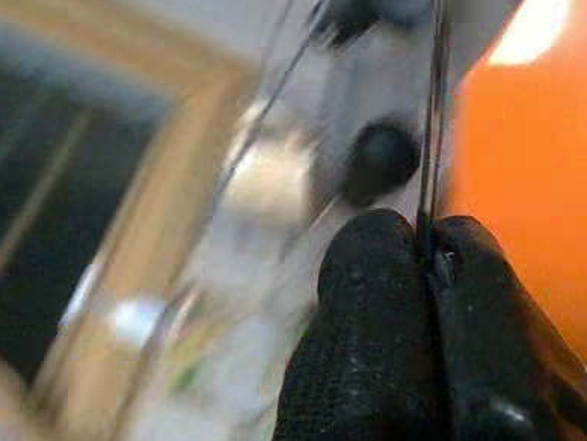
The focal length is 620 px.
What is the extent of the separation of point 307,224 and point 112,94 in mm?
302

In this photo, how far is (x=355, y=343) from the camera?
63 millimetres

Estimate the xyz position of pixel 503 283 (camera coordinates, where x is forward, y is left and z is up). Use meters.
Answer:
(0.071, -0.025, -0.007)

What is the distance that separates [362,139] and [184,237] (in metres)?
0.233

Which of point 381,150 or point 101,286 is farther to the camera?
point 101,286

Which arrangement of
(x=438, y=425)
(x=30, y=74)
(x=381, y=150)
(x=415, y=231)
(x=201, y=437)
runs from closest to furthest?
(x=438, y=425) → (x=415, y=231) → (x=381, y=150) → (x=201, y=437) → (x=30, y=74)

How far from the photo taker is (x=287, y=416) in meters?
0.062

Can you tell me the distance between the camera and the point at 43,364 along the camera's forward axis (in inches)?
20.98

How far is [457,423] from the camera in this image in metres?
0.060

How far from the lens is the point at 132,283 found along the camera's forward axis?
0.538 meters

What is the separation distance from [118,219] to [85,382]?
187mm

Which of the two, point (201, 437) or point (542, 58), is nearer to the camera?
point (542, 58)

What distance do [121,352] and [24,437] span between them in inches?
3.79

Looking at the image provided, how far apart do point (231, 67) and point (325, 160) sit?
264 millimetres

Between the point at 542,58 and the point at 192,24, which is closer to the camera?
the point at 542,58

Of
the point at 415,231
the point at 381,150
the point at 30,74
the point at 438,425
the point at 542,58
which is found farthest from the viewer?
the point at 30,74

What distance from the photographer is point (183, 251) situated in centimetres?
55.8

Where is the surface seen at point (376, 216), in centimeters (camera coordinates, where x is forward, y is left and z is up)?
(8.9, -1.2, 0.1)

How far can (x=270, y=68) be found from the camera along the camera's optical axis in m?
0.693

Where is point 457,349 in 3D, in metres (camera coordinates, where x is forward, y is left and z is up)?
(0.064, -0.017, -0.014)

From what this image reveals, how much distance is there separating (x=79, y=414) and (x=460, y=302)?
45.4cm

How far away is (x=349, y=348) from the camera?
0.063 metres

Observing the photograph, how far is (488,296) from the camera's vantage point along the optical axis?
0.225 feet
